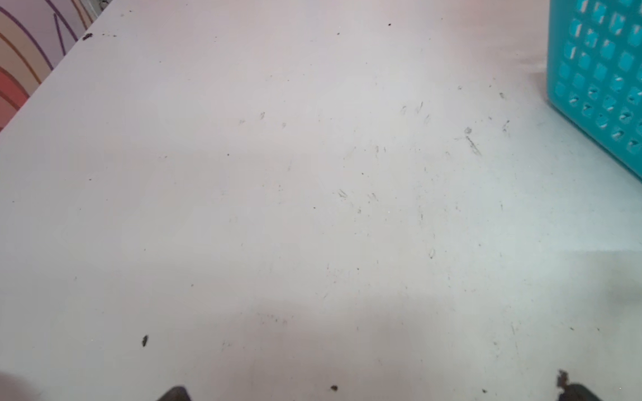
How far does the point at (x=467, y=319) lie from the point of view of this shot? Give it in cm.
16.2 cm

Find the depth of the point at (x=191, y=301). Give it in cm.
18.7 cm

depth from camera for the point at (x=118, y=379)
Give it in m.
0.171 m

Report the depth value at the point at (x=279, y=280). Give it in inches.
7.4 in

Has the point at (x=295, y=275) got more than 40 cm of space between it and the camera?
nope

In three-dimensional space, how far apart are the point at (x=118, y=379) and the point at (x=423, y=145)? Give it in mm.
188 mm

